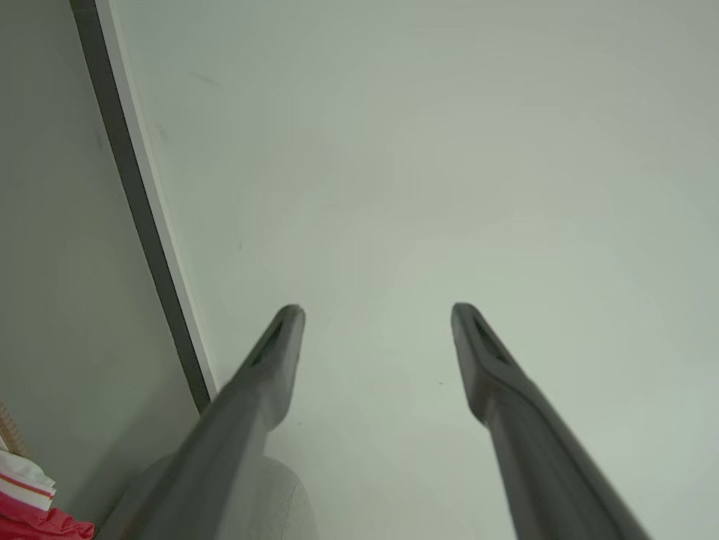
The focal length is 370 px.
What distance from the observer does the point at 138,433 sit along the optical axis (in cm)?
70.5

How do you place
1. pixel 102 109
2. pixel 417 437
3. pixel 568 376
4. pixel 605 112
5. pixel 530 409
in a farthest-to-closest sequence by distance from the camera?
pixel 417 437
pixel 568 376
pixel 102 109
pixel 605 112
pixel 530 409

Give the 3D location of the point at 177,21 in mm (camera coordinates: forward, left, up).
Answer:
(552, 272, 371)

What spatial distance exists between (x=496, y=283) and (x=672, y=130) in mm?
361

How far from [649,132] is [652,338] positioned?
40.9cm

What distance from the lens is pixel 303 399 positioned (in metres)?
0.861

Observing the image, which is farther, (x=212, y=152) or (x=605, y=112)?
(x=212, y=152)

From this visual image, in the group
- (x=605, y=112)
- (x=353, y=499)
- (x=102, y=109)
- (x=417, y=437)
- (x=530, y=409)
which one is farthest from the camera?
(x=353, y=499)

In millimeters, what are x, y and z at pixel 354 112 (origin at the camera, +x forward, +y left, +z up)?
(583, 7, 246)

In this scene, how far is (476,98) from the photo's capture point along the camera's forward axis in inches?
21.90

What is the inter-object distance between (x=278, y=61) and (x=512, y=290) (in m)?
0.560

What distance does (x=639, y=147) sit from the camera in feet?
1.835

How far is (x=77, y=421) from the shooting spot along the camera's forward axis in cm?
56.7

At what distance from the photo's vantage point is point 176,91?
0.595 m

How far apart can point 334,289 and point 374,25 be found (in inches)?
17.28

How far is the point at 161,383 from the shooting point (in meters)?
0.778

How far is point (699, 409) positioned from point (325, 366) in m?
0.848

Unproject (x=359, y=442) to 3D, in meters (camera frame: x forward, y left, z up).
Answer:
(0.908, 0.000, -0.440)

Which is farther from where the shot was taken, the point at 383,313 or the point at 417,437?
the point at 417,437

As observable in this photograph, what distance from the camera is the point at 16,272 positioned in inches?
18.79

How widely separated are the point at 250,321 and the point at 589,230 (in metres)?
0.676

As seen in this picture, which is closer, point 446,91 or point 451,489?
point 446,91

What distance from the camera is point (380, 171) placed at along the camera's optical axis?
2.025 ft
